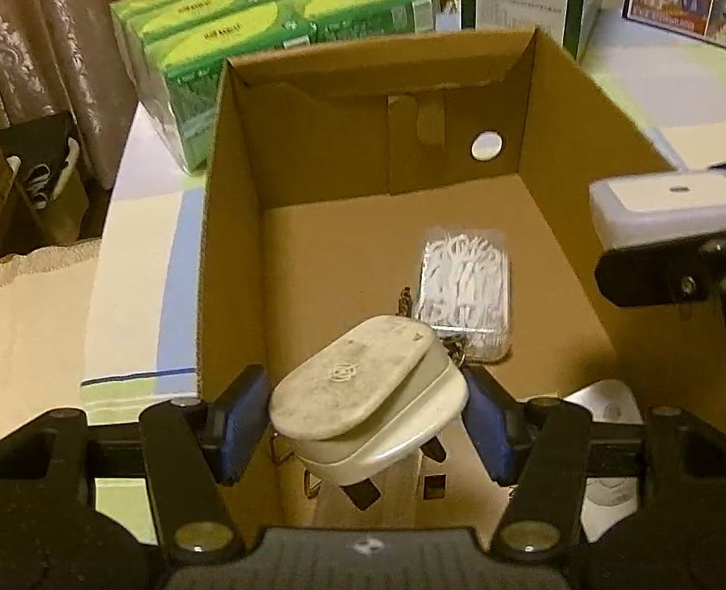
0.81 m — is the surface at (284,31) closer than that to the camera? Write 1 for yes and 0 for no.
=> 1
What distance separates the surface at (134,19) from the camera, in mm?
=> roughly 453 mm
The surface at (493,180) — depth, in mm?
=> roughly 415 mm
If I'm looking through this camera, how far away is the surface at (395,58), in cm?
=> roughly 32.5 cm
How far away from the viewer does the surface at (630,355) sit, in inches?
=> roughly 11.5 in
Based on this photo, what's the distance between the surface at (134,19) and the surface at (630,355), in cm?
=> roughly 50.2 cm
